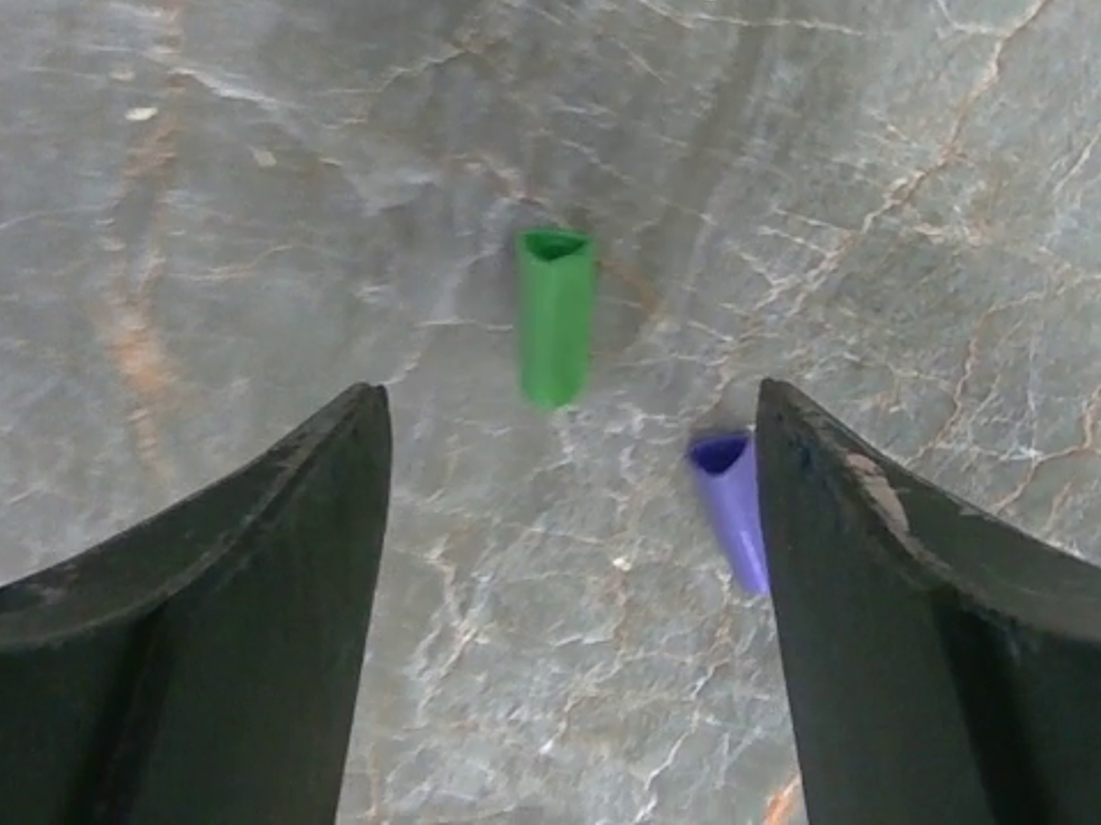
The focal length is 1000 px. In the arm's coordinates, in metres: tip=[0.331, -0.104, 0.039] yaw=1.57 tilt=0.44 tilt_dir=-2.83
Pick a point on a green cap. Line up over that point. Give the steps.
Green cap: pixel (557, 251)
Where the gripper would land: (592, 321)
Offset right in the picture ≈ -0.006 m
Offset up in the picture ≈ 0.013 m
Picture right, in the arm's axes = (cos(yaw), sin(yaw)) = (cos(1.57), sin(1.57)) = (0.001, 1.000)
Picture up, in the arm's axes = (-sin(yaw), cos(yaw)) = (-1.000, 0.001)
Move = offset right * picture right + offset up * picture up = -0.006 * (0.001, 1.000) + 0.013 * (-1.000, 0.001) = (-0.013, -0.006) m
Goal = tip + move = (0.331, -0.104) + (-0.013, -0.006) = (0.318, -0.110) m
Length of the move = sqrt((-0.013)^2 + (-0.006)^2) = 0.014 m
Lined up before moving (within 0.02 m)? 0.014 < 0.02, so yes
